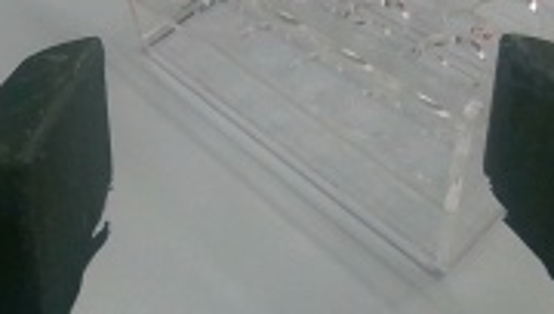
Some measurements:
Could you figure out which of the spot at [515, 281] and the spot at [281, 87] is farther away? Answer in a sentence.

Of the spot at [515, 281] and the spot at [281, 87], the one sitting further away is the spot at [281, 87].

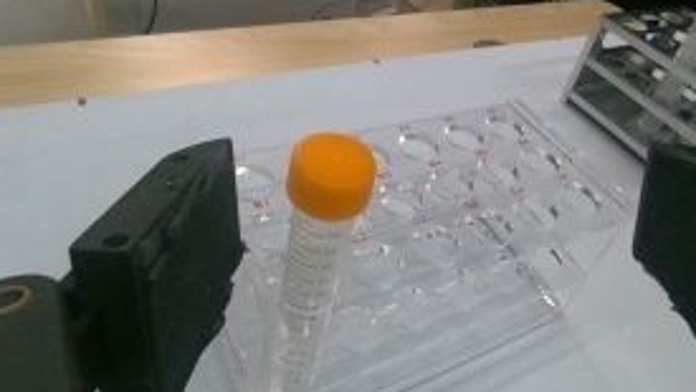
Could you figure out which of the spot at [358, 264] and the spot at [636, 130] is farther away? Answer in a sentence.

Of the spot at [358, 264] and the spot at [636, 130], the one sitting further away is the spot at [636, 130].

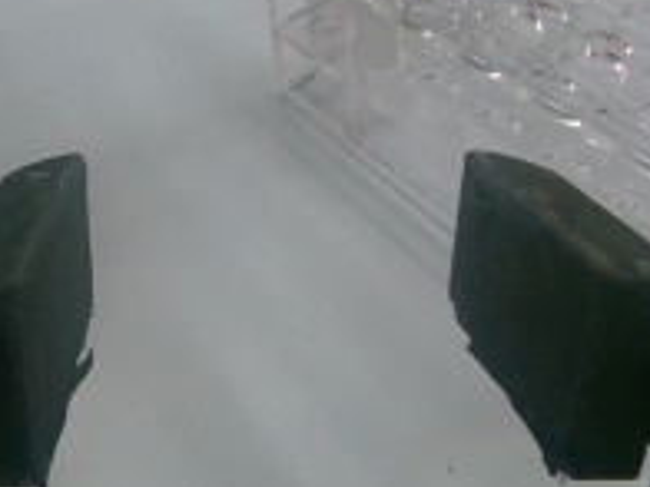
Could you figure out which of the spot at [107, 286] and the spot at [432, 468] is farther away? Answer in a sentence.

Of the spot at [107, 286] and the spot at [432, 468], the one sitting further away is the spot at [107, 286].

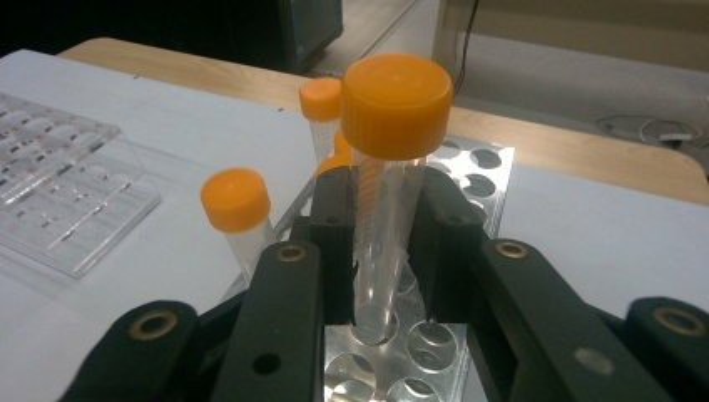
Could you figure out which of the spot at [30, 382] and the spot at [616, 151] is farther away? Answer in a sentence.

Of the spot at [30, 382] and the spot at [616, 151], the one sitting further away is the spot at [616, 151].

